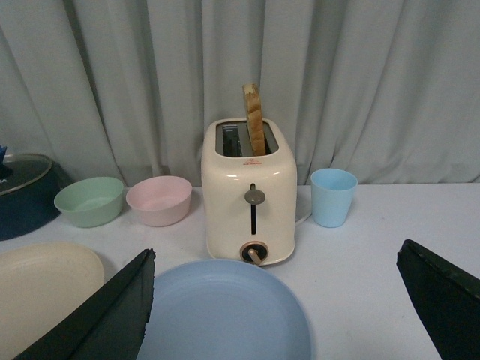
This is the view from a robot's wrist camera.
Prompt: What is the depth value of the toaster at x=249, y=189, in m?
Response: 0.368

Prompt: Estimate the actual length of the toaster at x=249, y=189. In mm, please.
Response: 185

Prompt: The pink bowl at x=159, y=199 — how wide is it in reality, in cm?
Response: 11.2

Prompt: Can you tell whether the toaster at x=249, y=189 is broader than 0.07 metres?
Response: Yes

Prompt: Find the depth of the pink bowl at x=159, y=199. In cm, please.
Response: 59.1

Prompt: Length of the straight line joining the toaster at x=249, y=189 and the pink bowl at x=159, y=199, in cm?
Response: 28.1

